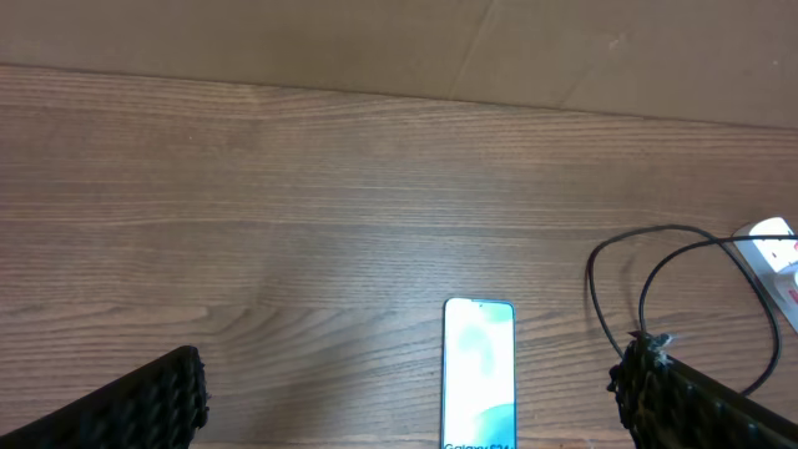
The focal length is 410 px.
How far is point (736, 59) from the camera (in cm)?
43.7
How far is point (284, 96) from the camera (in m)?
0.47
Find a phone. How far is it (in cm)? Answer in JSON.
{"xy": [478, 410], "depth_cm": 40.3}
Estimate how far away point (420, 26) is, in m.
0.39
